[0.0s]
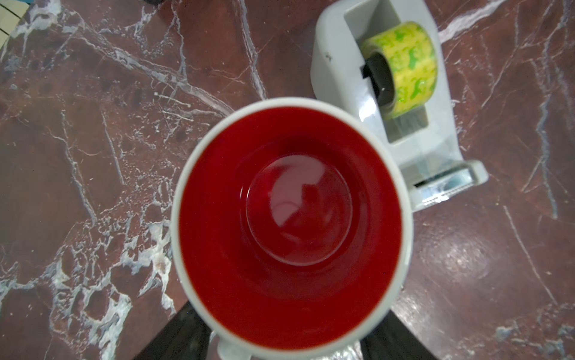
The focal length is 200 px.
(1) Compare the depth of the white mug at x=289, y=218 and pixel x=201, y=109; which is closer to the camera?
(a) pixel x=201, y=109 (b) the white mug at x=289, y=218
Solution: (b) the white mug at x=289, y=218
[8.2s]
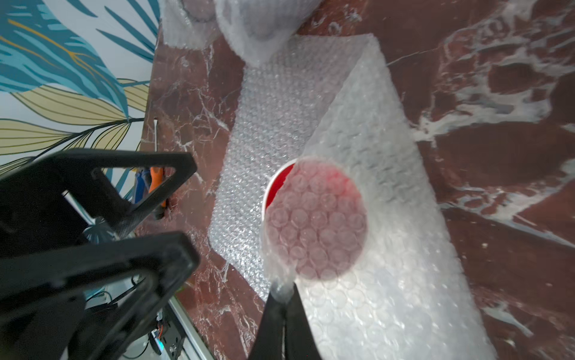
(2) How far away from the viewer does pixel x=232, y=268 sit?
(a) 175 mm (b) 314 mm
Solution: (b) 314 mm
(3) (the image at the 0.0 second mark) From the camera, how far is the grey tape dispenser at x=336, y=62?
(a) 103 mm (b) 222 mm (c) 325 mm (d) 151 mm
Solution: (a) 103 mm
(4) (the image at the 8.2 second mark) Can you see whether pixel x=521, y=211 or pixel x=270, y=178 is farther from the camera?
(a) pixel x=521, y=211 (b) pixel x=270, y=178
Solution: (b) pixel x=270, y=178
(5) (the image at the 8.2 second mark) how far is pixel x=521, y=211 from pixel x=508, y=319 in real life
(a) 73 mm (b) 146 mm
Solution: (a) 73 mm
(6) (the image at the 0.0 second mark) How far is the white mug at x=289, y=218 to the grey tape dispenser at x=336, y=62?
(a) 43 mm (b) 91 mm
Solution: (b) 91 mm
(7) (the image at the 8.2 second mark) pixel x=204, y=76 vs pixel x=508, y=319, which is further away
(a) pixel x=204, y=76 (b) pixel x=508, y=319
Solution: (a) pixel x=204, y=76
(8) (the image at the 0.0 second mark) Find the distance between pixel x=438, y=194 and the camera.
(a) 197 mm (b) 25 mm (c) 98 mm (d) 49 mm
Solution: (c) 98 mm
